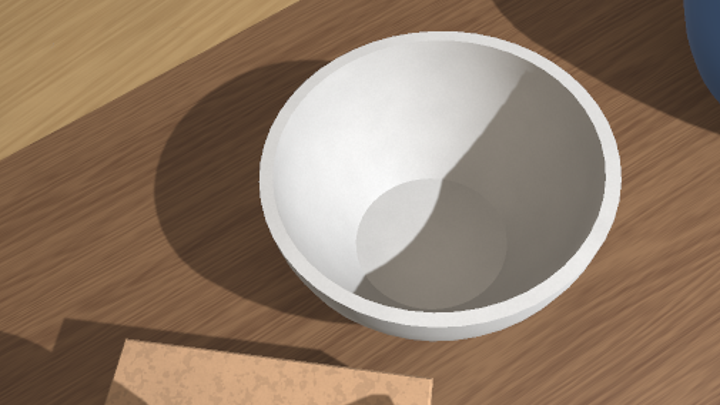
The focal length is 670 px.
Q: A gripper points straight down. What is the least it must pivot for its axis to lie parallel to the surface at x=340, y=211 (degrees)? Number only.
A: 37
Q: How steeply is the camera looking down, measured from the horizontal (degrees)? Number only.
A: 57
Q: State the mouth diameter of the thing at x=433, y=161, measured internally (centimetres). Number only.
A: 10.6
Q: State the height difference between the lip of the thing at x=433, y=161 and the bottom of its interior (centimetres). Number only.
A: 5.3
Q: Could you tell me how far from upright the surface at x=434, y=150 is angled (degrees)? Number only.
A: 36
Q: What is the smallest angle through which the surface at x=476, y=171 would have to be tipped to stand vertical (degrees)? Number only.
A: 40
